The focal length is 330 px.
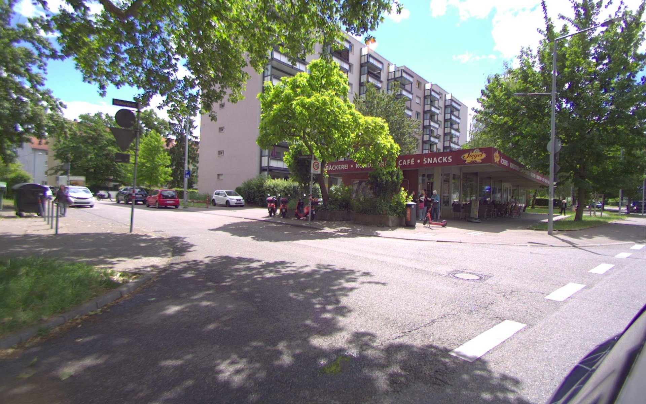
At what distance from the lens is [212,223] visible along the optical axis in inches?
590

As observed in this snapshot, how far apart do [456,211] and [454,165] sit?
9.05ft

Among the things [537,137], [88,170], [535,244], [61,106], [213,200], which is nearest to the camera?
[535,244]

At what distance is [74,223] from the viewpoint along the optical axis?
13.1 metres

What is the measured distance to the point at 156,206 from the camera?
25.8 meters

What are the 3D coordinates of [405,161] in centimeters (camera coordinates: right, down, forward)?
(501, -204, 1927)

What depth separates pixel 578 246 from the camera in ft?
35.4

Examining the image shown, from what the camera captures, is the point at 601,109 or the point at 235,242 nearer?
the point at 235,242

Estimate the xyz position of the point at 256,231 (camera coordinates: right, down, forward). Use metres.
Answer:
(-2.36, 1.22, 12.60)

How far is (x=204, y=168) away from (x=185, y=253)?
3622 cm

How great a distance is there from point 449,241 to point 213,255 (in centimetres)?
766

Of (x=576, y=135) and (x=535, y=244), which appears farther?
(x=576, y=135)

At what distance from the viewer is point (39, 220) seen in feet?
43.5

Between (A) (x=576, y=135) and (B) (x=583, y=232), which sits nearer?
(B) (x=583, y=232)

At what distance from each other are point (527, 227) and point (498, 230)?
3197 mm

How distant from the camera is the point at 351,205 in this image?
17.8m

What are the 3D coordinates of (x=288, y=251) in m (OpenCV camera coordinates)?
(-0.79, 1.33, 8.68)

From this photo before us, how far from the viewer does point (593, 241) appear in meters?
11.9

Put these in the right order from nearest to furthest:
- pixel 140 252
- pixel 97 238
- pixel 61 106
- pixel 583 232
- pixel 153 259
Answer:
pixel 153 259 < pixel 140 252 < pixel 97 238 < pixel 583 232 < pixel 61 106

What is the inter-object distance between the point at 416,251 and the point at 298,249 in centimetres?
318

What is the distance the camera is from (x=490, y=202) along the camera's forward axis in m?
24.4

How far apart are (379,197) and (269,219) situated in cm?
581

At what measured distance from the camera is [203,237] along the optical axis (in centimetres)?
1097
